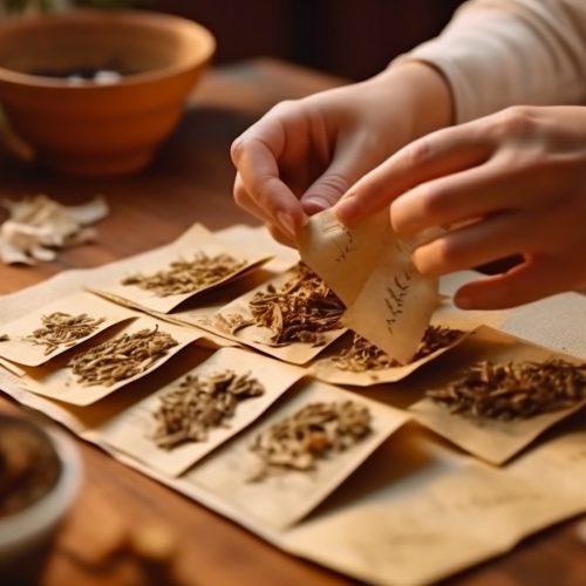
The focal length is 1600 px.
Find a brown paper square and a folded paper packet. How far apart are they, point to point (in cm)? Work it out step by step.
Brown paper square: at (290, 484), depth: about 70.3 cm
Folded paper packet: at (372, 279), depth: about 78.7 cm
Offset across the image: about 9.9 cm
Depth offset = 78.7 - 70.3 = 8.4 cm
Total distance = sqrt(offset across the image^2 + depth offset^2) = sqrt(9.9^2 + 8.4^2) = 13.0 cm
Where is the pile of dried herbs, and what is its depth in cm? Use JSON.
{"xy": [382, 360], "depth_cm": 78.3}
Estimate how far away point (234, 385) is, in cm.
76.5
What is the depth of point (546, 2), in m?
1.03
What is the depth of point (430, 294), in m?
0.78
